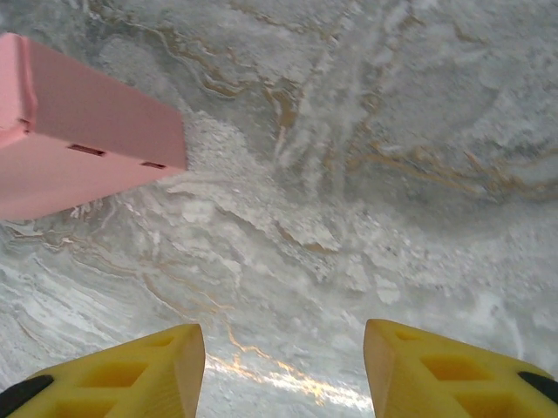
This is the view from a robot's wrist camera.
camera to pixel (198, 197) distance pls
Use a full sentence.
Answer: The estimated depth of pixel (198, 197) from the camera is 0.222 m.
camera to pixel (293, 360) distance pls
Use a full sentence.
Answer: The estimated depth of pixel (293, 360) from the camera is 0.197 m.
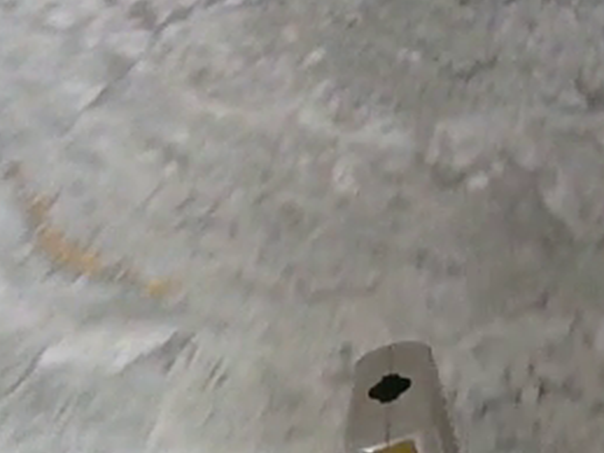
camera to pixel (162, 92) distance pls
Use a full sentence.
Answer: The estimated depth of pixel (162, 92) from the camera is 0.095 m.
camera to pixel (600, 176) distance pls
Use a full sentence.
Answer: The estimated depth of pixel (600, 176) from the camera is 0.089 m.
